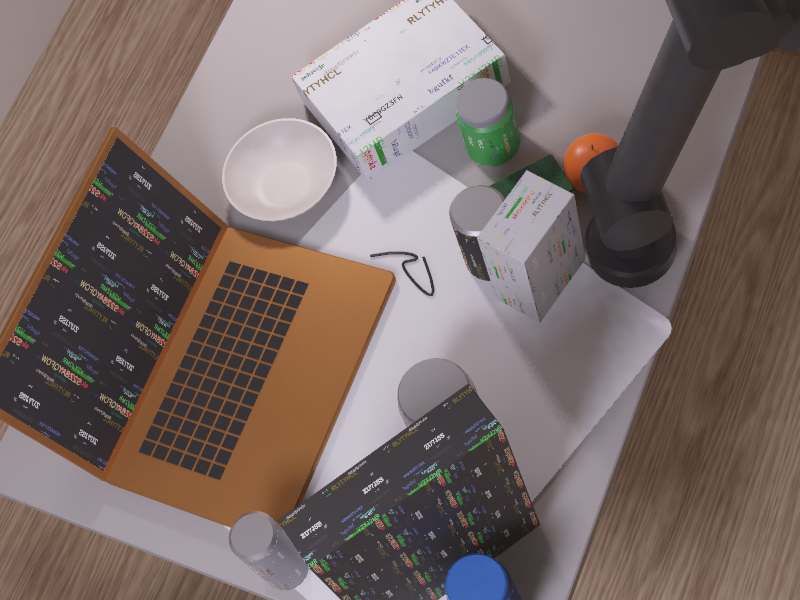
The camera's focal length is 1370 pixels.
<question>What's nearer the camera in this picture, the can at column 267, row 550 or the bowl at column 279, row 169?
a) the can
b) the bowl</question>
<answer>a</answer>
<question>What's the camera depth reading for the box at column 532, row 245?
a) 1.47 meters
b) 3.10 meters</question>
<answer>a</answer>
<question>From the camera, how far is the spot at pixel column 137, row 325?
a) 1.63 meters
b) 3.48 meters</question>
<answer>a</answer>
